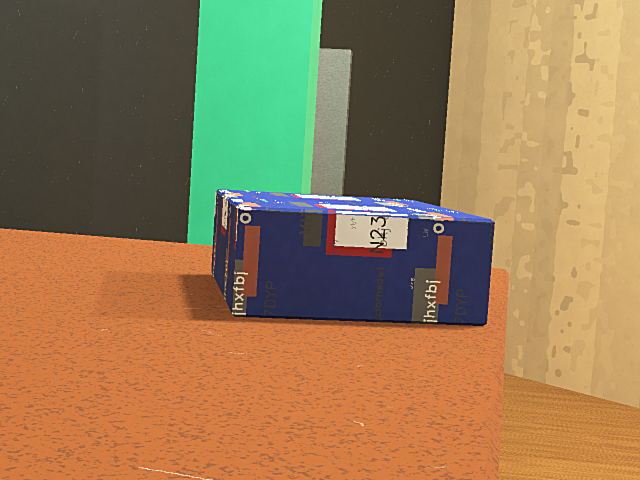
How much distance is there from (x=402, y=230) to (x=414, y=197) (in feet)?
12.56

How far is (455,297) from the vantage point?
0.947 feet

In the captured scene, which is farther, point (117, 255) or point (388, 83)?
point (388, 83)

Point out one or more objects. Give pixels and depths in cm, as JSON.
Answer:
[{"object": "box", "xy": [350, 259], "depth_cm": 28.3}]

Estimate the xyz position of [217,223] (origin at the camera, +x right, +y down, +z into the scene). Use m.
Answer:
(-0.032, -0.005, 0.348)

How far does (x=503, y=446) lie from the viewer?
2943 millimetres

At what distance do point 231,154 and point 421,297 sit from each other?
1817 mm

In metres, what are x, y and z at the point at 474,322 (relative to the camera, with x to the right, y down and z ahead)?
(0.041, 0.022, 0.290)

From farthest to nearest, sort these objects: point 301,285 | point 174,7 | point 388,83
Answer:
point 388,83 → point 174,7 → point 301,285

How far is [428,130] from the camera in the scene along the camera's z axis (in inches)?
161.63

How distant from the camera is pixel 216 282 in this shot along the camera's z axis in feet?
1.14

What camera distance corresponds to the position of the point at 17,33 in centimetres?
305.6

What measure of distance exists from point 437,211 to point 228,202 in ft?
0.19

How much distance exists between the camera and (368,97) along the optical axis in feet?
12.79

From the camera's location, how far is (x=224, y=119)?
6.834 ft

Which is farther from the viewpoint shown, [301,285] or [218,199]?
[218,199]

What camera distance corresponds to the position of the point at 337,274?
0.28m
